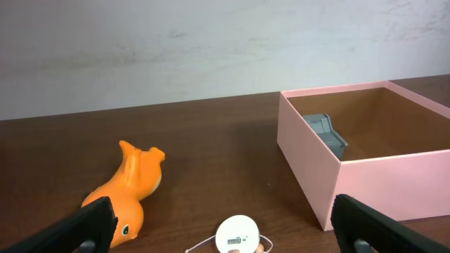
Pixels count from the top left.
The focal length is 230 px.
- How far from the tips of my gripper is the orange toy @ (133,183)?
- The distance separating the orange toy @ (133,183) from the fingertips is 217 millimeters.
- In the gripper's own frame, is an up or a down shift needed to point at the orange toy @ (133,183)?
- To aim directly at the orange toy @ (133,183), the end effector must shift, in its own frame, down.
